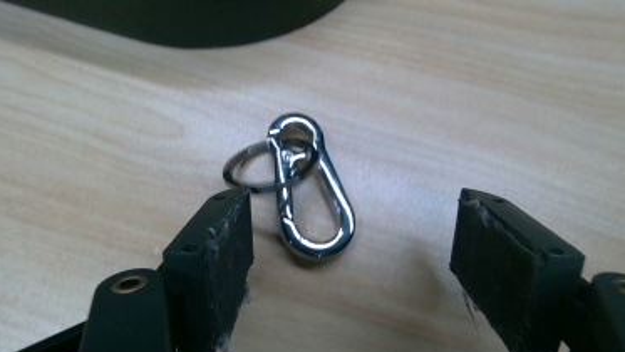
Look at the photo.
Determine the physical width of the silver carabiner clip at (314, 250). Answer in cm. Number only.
2.0
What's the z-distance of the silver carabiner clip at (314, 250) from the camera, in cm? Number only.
11.0
